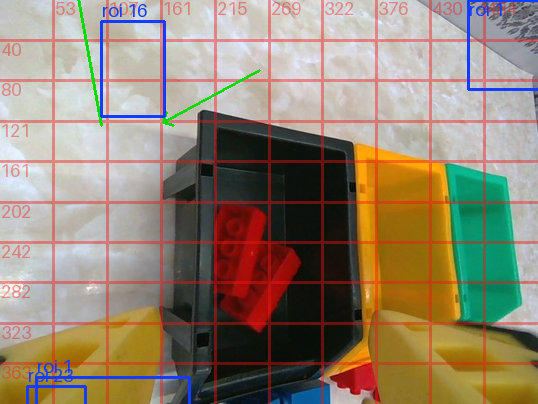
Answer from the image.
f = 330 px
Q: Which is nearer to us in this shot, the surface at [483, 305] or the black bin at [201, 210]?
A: the black bin at [201, 210]
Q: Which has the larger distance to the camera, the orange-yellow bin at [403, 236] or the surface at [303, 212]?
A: the orange-yellow bin at [403, 236]
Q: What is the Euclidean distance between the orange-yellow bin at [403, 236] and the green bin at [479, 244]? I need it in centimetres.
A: 12.0cm
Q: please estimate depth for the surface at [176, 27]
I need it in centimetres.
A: 26.9cm
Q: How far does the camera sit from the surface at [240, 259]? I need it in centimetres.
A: 22.8cm
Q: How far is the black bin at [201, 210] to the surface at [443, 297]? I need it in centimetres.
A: 23.9cm
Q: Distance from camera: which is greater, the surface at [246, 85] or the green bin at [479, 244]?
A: the green bin at [479, 244]
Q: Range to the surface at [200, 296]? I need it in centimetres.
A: 17.1cm
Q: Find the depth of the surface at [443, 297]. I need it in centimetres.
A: 29.3cm
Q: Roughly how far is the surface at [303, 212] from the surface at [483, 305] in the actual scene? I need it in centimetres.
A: 26.1cm
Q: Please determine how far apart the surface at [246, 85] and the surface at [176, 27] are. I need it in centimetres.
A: 7.3cm
